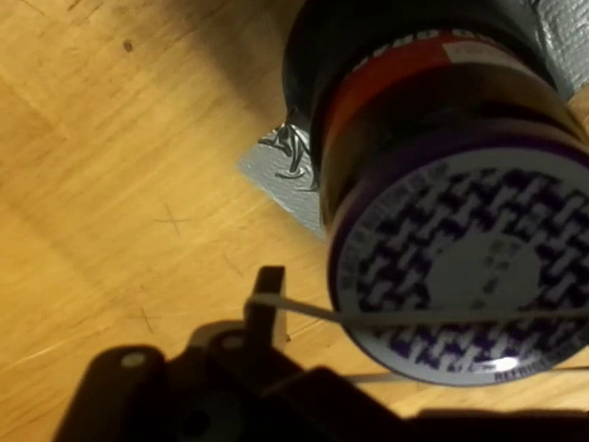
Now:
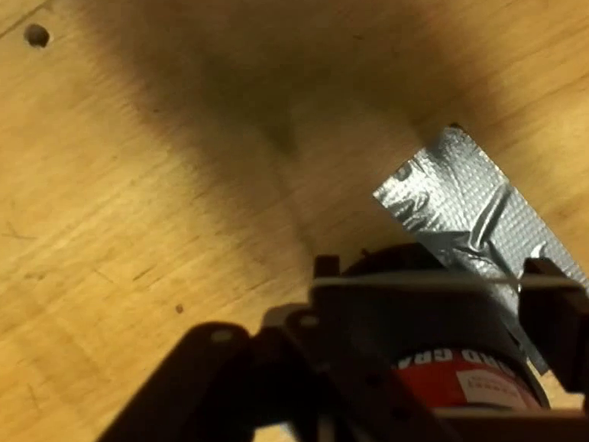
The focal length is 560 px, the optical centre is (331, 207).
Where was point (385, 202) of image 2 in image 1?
out of view
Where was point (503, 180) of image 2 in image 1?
out of view
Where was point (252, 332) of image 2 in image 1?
[216, 73]
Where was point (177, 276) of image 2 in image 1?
[118, 3]
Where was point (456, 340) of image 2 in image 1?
[444, 17]
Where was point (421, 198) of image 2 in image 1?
out of view
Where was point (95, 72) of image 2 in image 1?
out of view
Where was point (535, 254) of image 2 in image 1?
out of view
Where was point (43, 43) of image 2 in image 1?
out of view
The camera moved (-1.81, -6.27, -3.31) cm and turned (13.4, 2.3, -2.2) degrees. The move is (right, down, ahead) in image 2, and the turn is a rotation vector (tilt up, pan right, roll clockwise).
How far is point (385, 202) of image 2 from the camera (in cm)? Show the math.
Same point in image 1: out of view, so can't triangulate
Depth ≈ 25.0 cm
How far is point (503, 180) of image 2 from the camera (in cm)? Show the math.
Same point in image 1: out of view, so can't triangulate
Depth ≈ 24.6 cm
